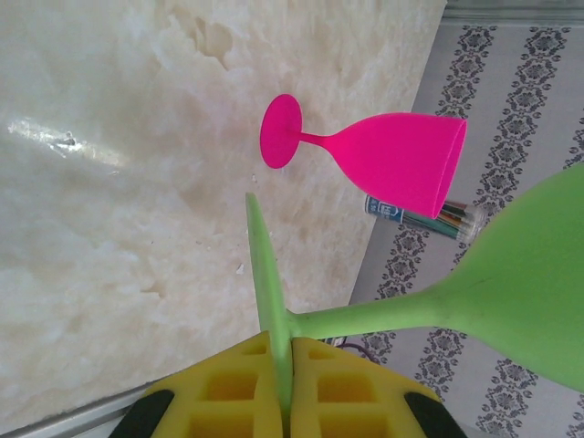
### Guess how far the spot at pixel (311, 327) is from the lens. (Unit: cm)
10.1

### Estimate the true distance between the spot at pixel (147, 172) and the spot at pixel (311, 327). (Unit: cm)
18.5

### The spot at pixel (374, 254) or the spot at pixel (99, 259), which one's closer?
spot at pixel (99, 259)

